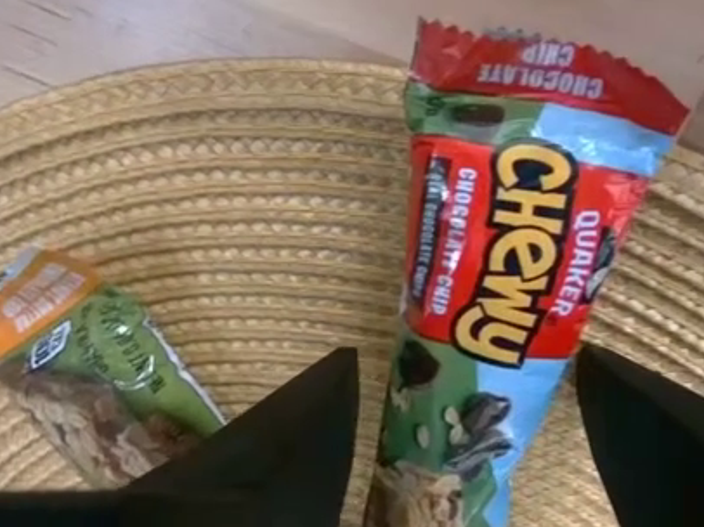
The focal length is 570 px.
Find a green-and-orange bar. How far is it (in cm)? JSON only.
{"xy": [89, 366], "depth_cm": 10.7}
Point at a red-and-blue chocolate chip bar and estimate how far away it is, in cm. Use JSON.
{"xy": [505, 288], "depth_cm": 8.4}
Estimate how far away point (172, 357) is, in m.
0.12
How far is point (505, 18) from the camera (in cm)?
9.4
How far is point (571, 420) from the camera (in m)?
0.12
